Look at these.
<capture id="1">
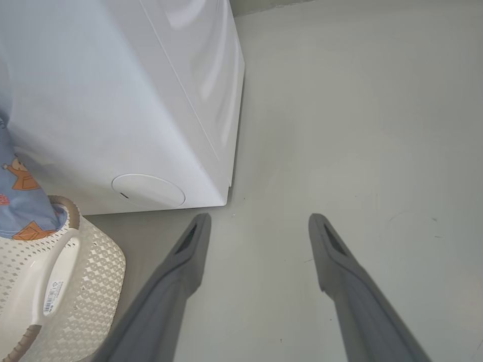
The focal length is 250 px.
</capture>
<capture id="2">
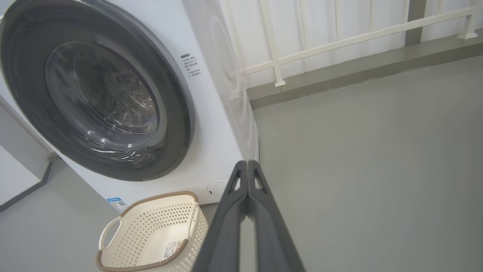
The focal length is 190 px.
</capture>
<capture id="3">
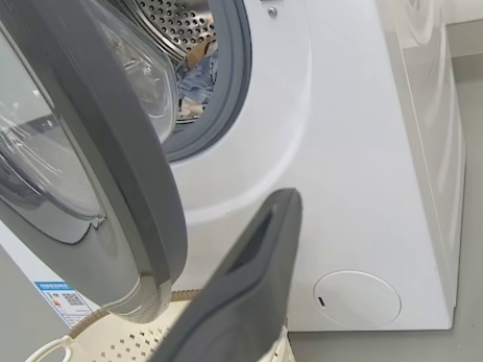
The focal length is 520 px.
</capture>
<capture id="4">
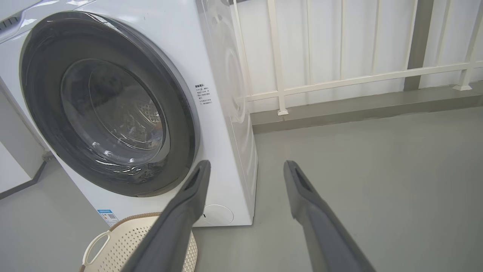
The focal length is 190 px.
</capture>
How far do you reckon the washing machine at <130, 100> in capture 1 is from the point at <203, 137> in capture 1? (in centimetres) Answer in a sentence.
The segment joining the washing machine at <130, 100> in capture 1 and the point at <203, 137> in capture 1 has a length of 10.6cm.
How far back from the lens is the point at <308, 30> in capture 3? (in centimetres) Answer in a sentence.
Seen from the camera, the point at <308, 30> in capture 3 lies at a depth of 42.5cm.
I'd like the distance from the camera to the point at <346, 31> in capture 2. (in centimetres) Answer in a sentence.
The point at <346, 31> in capture 2 appears at a camera distance of 102.3cm.
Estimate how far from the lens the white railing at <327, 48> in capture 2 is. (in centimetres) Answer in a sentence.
The depth at the white railing at <327, 48> in capture 2 is 106.5cm.
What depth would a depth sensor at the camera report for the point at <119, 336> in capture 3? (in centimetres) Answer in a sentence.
The depth of the point at <119, 336> in capture 3 is 69.1cm.
